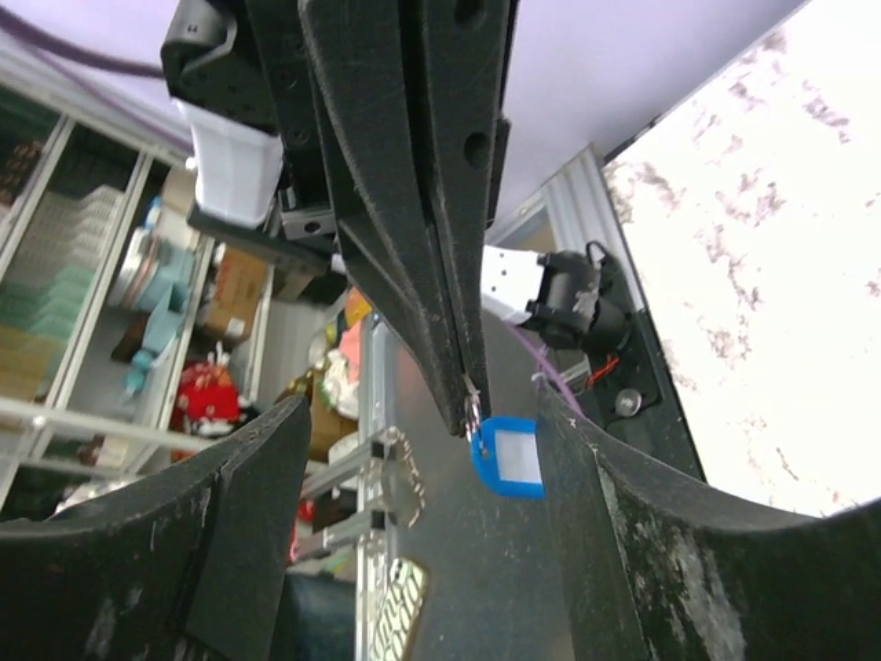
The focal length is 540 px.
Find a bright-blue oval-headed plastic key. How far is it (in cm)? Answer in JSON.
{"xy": [503, 444], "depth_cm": 15.5}
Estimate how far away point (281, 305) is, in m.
2.703
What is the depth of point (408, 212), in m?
0.145
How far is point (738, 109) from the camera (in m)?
0.586
